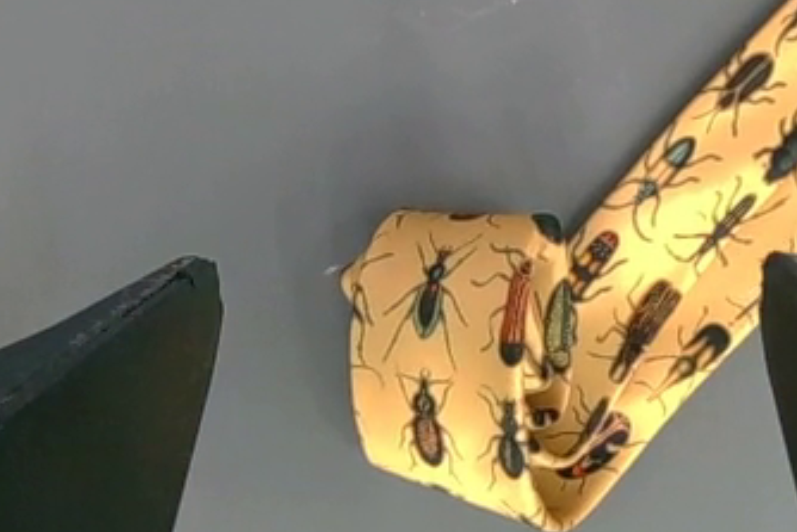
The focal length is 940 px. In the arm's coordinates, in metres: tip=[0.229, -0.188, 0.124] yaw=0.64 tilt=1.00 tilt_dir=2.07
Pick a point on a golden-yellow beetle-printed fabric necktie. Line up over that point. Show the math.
Golden-yellow beetle-printed fabric necktie: at (592, 361)
Spot straight below the gripper: (421, 274)
Gap right in the image ≈ 0.052 m
Gap up in the image ≈ -0.024 m
Image right, in the arm's axes = (cos(yaw), sin(yaw)) = (cos(0.64), sin(0.64)) = (0.802, 0.597)
Image up, in the arm's axes = (-sin(yaw), cos(yaw)) = (-0.597, 0.802)
Move = gap right × image right + gap up × image up = 0.052 × (0.802, 0.597) + (-0.024) × (-0.597, 0.802) = (0.056, 0.012) m
New position = tip + move = (0.229, -0.188) + (0.056, 0.012) = (0.285, -0.176) m
Length of the move = √(0.056² + 0.012²) = 0.057 m
Lined up before moving (within 0.02 m)? 0.057 ≥ 0.02, so no
